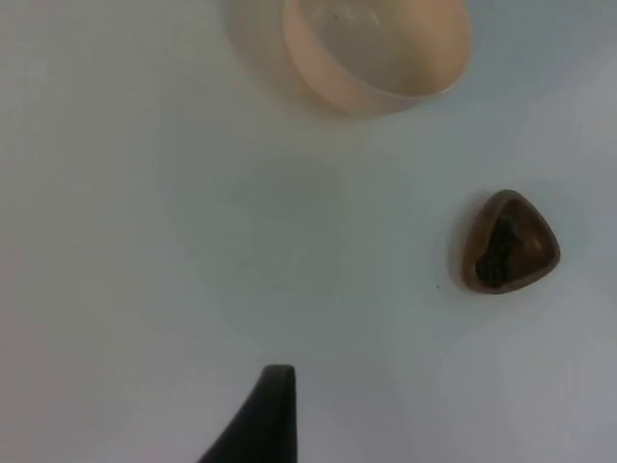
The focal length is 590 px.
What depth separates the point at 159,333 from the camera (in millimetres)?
348

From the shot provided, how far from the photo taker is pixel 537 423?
17.49 inches

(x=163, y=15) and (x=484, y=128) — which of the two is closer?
(x=163, y=15)

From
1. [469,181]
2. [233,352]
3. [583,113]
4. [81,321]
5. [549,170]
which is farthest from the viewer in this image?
[583,113]

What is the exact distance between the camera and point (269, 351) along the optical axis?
37.3 cm

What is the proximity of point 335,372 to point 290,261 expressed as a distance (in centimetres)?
7.9

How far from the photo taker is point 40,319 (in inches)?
12.74

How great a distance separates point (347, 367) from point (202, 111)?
7.86 inches

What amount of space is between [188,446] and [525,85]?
446 millimetres

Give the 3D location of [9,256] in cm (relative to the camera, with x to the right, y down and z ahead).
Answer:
(-16.6, 0.8, 32.7)

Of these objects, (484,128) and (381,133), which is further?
(484,128)

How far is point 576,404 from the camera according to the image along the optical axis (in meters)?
0.466

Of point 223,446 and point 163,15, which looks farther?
point 163,15

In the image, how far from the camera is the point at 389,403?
0.398 metres

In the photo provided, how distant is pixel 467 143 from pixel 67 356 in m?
0.356

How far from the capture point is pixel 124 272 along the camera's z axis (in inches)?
13.79

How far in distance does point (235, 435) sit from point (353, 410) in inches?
12.16

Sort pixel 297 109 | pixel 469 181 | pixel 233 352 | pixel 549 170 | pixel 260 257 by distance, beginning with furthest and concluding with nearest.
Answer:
pixel 549 170
pixel 469 181
pixel 297 109
pixel 260 257
pixel 233 352

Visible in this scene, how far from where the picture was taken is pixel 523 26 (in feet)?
1.960

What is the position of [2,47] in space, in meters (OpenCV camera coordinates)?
(-0.189, -0.118, 0.363)

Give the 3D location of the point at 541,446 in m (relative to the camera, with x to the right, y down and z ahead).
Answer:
(0.168, 0.150, 0.439)

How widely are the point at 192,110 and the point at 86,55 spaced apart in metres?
0.074

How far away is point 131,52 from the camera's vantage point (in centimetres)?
39.9
